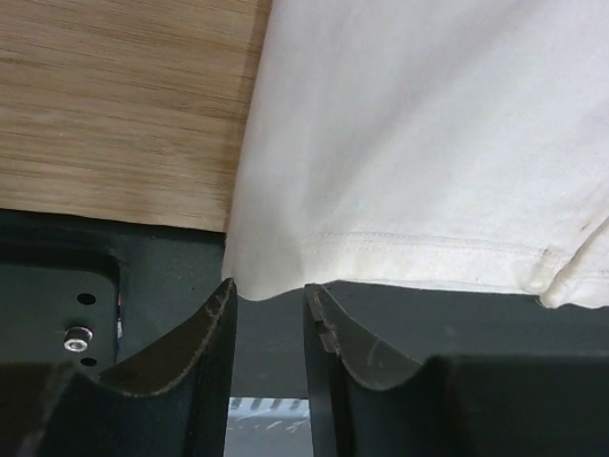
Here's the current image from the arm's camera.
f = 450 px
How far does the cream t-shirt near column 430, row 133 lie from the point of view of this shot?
14.0 cm.

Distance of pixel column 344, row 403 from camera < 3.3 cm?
No.

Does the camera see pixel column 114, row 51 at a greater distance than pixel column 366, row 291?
No.

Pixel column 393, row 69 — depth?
12.4 cm.

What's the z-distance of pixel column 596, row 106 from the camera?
14.3 cm.

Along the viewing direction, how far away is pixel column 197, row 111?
12.3 cm.

